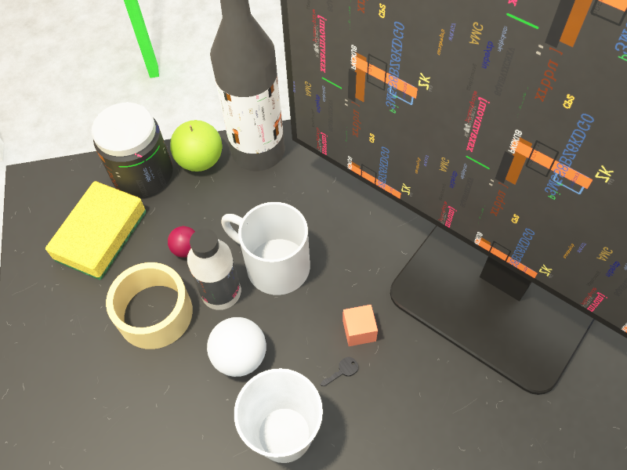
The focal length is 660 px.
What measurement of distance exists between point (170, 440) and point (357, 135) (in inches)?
15.66

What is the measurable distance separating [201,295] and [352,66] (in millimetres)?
328

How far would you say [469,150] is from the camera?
63.5 cm

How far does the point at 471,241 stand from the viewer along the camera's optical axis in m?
0.751

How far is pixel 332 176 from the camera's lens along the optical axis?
2.984 feet

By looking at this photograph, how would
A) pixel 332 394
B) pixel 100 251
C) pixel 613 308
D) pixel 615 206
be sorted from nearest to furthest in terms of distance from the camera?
pixel 615 206
pixel 613 308
pixel 332 394
pixel 100 251

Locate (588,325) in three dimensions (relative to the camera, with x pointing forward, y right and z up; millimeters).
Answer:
(781, 325, -107)

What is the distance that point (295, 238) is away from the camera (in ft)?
2.756

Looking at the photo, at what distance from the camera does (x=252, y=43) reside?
739mm

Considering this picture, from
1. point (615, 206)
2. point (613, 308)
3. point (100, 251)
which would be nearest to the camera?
point (615, 206)

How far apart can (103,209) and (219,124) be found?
136.7cm

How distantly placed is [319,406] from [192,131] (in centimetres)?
41.1

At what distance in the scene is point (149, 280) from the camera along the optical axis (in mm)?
817

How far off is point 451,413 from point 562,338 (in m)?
0.161

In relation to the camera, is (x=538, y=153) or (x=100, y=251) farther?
(x=100, y=251)

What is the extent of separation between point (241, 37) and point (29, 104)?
176.4 cm

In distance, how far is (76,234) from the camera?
0.835 meters

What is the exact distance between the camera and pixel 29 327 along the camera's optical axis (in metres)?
0.809

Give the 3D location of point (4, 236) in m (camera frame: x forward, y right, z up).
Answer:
(0.874, -0.408, -0.003)

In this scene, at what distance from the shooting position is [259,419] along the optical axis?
2.393 ft

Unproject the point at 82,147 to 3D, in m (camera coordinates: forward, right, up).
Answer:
(2.143, -0.746, 0.283)

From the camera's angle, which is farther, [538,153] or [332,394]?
[332,394]
